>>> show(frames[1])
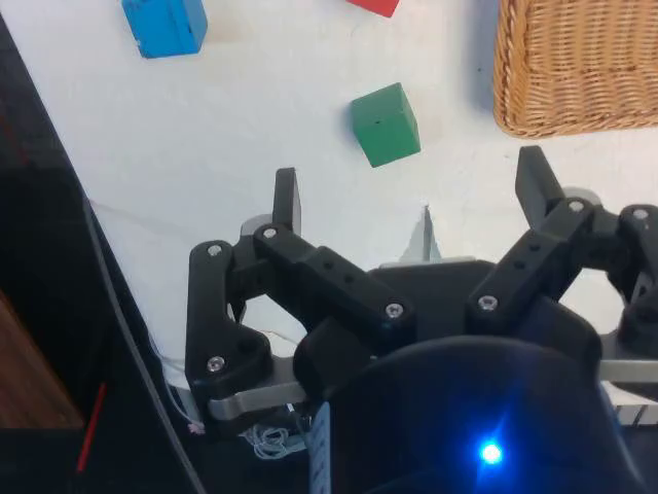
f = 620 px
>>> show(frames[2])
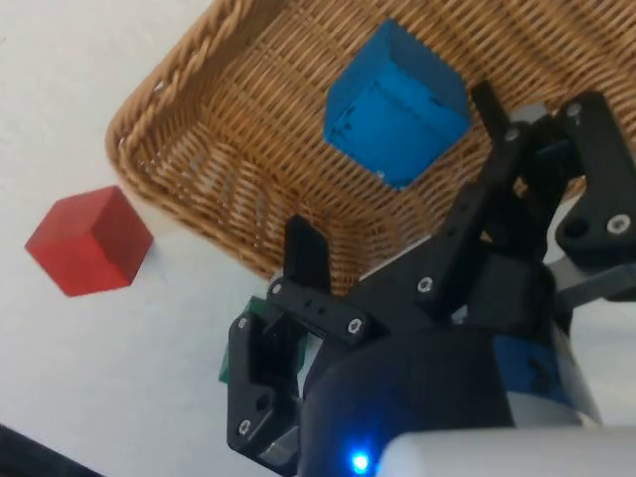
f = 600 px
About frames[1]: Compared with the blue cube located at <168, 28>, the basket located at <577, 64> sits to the right in the photo.
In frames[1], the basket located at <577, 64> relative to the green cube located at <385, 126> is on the right.
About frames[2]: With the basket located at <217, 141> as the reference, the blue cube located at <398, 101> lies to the right in the picture.
